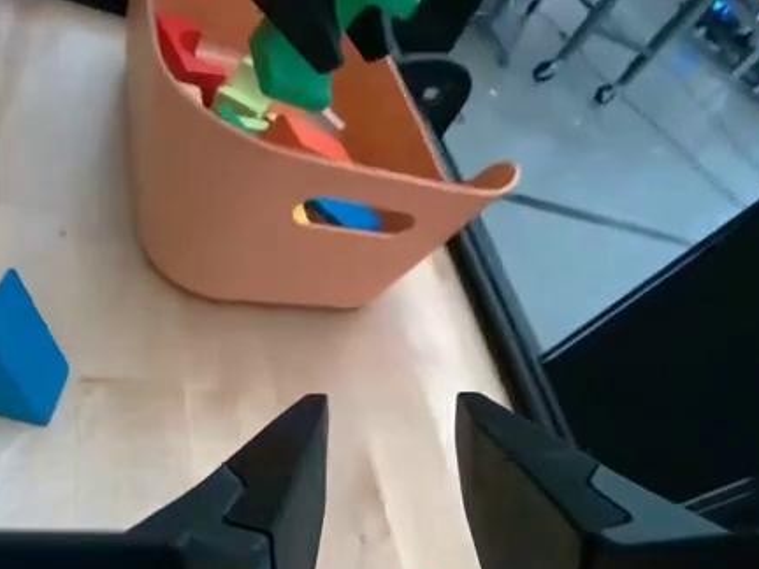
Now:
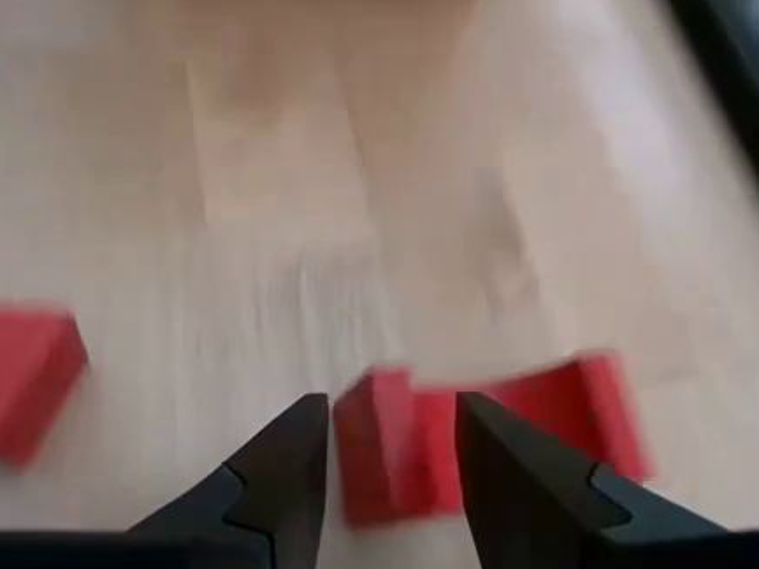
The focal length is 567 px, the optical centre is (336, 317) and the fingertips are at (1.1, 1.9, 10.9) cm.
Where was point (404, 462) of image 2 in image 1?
out of view
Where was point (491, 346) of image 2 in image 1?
out of view
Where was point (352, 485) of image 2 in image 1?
out of view
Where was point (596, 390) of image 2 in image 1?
out of view
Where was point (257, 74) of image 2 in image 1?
[224, 381]
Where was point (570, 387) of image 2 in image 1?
out of view
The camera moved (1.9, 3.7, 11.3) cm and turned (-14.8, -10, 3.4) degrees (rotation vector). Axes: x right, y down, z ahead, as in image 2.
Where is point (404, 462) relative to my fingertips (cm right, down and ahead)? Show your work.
Same point in image 1: out of view, so can't triangulate
Depth: about 10.9 cm
Right of the camera = (x - centre x) * depth / focal length = (404 - 336) * 10.9 / 567 = 1.3 cm
Down from the camera = (y - centre y) * depth / focal length = (462 - 317) * 10.9 / 567 = 2.8 cm
Offset = (right, down, depth) - fingertips = (1.3, 2.8, 10.9) - (1.1, 1.9, 10.9) = (0.2, 0.9, 0.0) cm
Is that point where the fingertips would close? yes
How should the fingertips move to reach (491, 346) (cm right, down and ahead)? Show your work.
Same point in image 1: out of view, so can't triangulate
Depth: about 15.5 cm
Right of the camera = (x - centre x) * depth / focal length = (491 - 336) * 15.5 / 567 = 4.2 cm
Down from the camera = (y - centre y) * depth / focal length = (346 - 317) * 15.5 / 567 = 0.8 cm
Offset = (right, down, depth) - fingertips = (4.2, 0.8, 15.5) - (1.1, 1.9, 10.9) = (3.1, -1.1, 4.6) cm
Is that point where the fingertips would close? no
